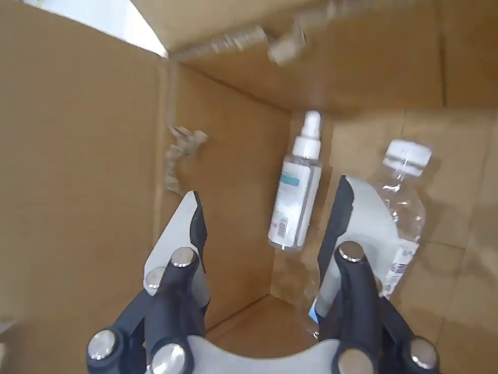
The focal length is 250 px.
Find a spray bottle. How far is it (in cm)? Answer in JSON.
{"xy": [296, 192], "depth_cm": 24.6}
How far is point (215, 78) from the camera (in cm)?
18.3
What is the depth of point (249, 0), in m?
0.106
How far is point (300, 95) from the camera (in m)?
0.207
